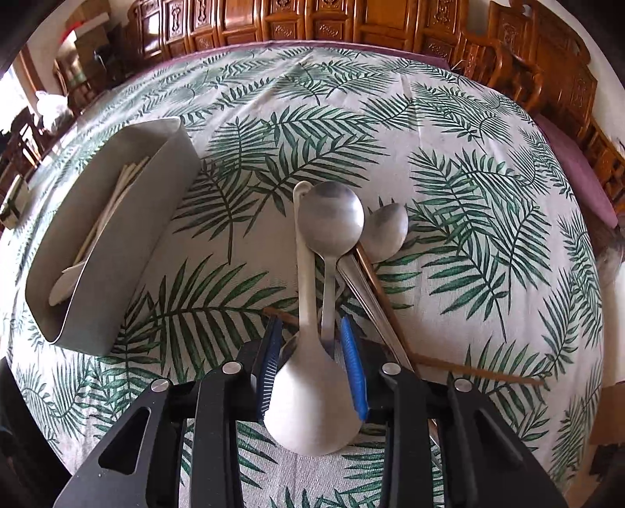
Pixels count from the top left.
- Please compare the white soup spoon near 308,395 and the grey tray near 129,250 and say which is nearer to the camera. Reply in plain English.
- Between the white soup spoon near 308,395 and the grey tray near 129,250, the lens is nearest to the white soup spoon.
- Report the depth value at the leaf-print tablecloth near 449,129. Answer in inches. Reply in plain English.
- Measured from the camera, the leaf-print tablecloth near 449,129 is 8.8 in away.
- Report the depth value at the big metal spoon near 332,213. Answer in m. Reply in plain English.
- The big metal spoon near 332,213 appears at a camera distance of 0.149 m.
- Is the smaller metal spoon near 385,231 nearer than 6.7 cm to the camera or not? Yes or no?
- no
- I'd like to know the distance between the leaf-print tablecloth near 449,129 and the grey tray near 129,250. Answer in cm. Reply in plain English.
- Between the leaf-print tablecloth near 449,129 and the grey tray near 129,250, the distance is 34.6 cm.
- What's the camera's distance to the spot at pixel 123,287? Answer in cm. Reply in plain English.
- In this image, the depth of the spot at pixel 123,287 is roughly 13.8 cm.
